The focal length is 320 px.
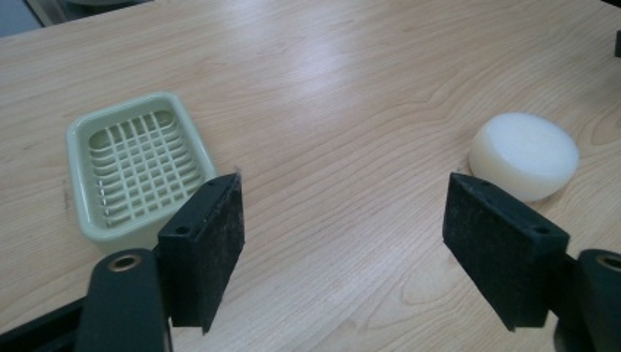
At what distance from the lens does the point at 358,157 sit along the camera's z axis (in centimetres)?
25.8

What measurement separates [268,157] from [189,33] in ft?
0.724

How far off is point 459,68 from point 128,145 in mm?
322

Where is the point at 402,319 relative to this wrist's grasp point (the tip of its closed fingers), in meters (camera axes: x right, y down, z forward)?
(0.043, 0.075, 0.070)

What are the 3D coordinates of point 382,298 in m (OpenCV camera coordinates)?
(0.044, 0.074, 0.191)

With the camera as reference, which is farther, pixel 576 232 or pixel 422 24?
pixel 422 24

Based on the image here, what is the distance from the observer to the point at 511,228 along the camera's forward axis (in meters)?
0.073

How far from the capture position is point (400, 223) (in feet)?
0.727

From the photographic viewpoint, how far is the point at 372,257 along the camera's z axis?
207 mm

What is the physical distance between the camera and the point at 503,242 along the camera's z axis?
7.6 cm

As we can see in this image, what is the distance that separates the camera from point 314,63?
33.5cm

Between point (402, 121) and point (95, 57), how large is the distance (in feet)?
1.080

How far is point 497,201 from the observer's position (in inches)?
3.25

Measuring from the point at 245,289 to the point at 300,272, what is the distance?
3.6 cm

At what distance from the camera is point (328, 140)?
0.270m

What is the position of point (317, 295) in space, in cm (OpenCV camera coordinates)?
(0.4, 7.2, 19.2)

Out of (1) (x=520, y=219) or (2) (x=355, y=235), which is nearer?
(1) (x=520, y=219)

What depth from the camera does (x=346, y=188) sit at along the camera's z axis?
9.44 inches

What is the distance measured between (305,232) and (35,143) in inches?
9.61

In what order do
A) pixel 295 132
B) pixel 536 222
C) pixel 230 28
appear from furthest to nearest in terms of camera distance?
pixel 230 28
pixel 295 132
pixel 536 222

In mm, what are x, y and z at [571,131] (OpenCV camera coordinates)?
(229, -39, 276)

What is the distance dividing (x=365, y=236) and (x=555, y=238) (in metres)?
0.153

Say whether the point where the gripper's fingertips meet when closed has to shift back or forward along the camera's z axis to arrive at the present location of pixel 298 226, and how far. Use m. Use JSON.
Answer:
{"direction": "forward", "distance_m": 0.107}

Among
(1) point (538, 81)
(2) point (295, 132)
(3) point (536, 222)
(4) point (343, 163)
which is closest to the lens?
(3) point (536, 222)

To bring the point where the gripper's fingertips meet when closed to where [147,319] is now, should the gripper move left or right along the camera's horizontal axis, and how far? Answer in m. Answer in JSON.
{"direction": "left", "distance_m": 0.036}

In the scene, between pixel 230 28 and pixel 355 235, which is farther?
pixel 230 28

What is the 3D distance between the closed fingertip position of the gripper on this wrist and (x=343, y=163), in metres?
0.143
